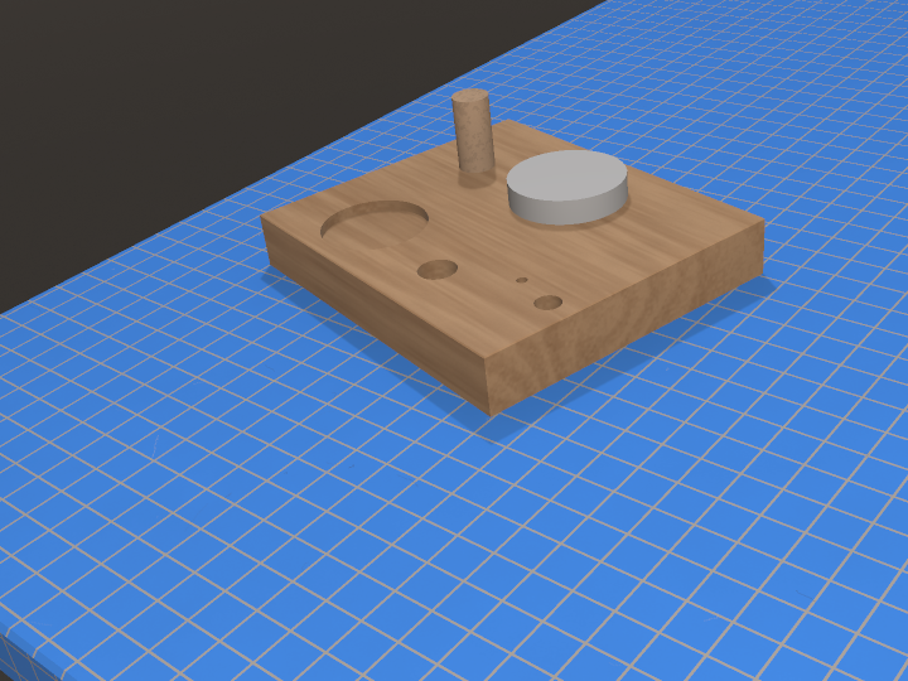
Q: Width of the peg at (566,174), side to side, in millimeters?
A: 53 millimeters
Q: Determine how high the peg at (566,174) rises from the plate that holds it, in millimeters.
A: 11 millimeters
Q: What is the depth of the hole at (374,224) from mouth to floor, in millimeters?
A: 5 millimeters
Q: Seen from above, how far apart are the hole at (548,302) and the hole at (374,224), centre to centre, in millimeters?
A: 108 millimeters
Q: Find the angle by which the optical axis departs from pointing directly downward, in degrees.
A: 58 deg
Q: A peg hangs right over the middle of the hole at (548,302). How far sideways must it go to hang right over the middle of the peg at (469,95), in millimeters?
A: 137 millimeters
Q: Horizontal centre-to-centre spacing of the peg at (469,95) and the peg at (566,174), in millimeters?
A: 60 millimeters
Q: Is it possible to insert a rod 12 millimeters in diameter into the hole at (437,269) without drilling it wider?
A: yes
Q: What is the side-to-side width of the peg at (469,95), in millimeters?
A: 17 millimeters
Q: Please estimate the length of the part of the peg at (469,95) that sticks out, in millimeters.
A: 35 millimeters
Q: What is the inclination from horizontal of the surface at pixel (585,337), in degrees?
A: 90 deg
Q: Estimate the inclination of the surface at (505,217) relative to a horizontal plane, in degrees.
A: 0 deg
